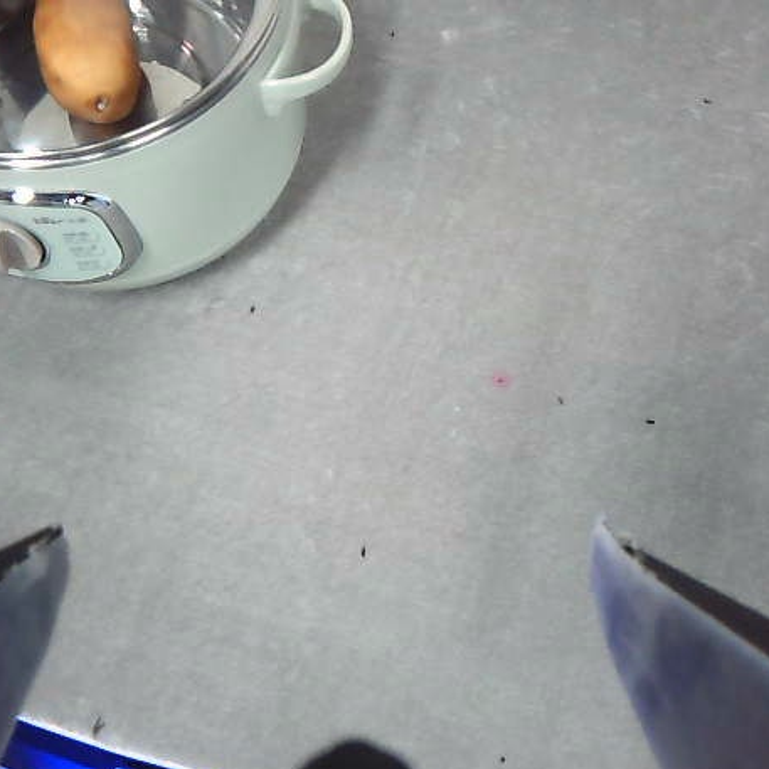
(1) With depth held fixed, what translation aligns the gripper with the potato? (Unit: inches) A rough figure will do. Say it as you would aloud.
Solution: Five inches to the left, four inches up
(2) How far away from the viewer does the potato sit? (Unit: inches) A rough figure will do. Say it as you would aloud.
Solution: Sixteen inches
